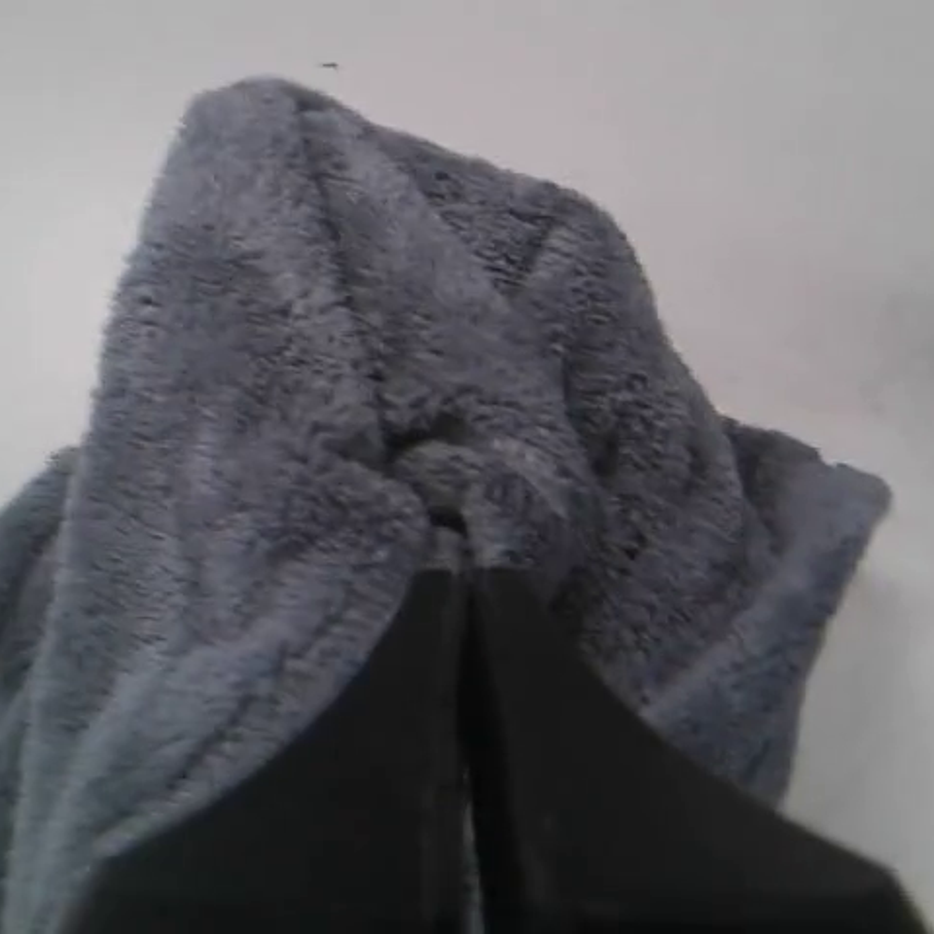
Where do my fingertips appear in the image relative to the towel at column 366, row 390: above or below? Below.
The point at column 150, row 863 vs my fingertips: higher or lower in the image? Lower.
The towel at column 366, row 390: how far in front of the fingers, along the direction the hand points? About 73 mm.
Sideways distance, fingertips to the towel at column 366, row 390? Left: 20 mm.
